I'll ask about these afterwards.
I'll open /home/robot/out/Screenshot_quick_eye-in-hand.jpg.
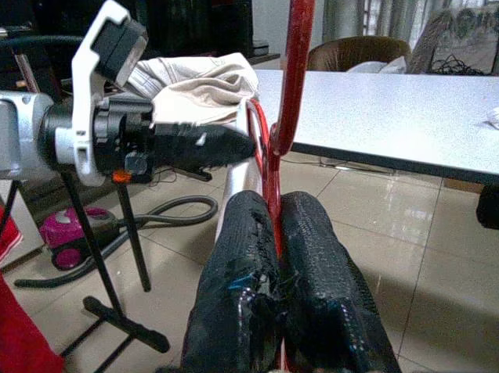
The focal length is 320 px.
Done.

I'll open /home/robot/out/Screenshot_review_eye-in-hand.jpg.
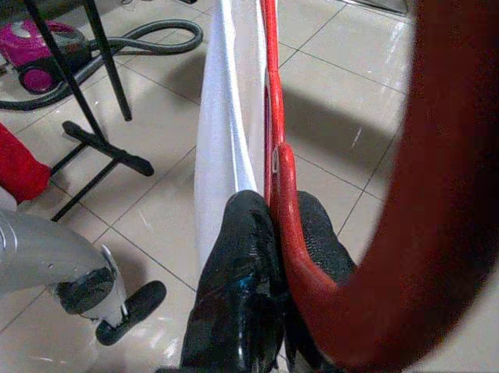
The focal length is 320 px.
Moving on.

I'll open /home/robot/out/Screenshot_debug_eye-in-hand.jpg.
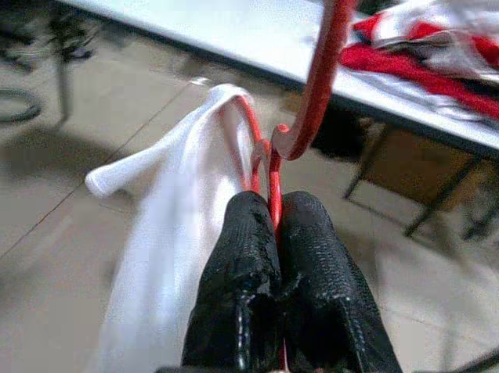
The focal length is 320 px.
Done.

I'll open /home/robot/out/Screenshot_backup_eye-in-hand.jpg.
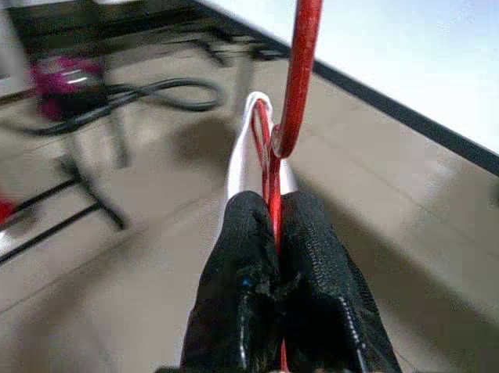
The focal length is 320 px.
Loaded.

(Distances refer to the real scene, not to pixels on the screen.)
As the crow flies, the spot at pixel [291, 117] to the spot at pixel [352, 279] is 3.5 cm.
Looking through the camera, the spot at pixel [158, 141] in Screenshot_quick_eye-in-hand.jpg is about 23.1 cm away.
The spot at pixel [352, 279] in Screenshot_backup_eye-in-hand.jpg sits 6.3 cm from the camera.
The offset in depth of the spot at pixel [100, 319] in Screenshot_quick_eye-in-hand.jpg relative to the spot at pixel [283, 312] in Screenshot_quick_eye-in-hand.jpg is 96.5 cm.
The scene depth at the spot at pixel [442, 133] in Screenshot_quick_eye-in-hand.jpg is 50.2 cm.
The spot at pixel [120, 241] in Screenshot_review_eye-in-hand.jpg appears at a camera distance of 88.5 cm.
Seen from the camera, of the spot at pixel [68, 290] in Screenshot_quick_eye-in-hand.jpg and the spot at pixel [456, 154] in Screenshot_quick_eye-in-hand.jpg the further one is the spot at pixel [68, 290] in Screenshot_quick_eye-in-hand.jpg.
